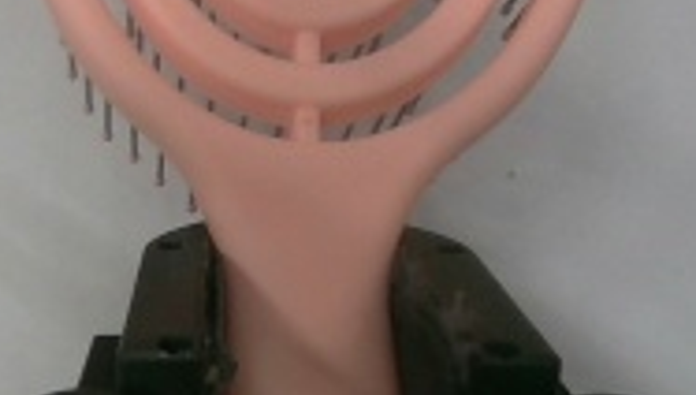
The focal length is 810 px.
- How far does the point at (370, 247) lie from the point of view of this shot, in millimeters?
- Relative to the camera, the point at (370, 247) sits at a depth of 81 millimeters.
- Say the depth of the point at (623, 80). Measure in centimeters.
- From where the picture was taken, the point at (623, 80) is about 17.3 centimeters away.
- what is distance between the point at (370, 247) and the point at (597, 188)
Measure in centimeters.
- The distance from the point at (370, 247) to the point at (597, 188) is 9.4 centimeters.
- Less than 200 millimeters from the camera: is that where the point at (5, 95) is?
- yes
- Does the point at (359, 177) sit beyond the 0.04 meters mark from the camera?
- yes
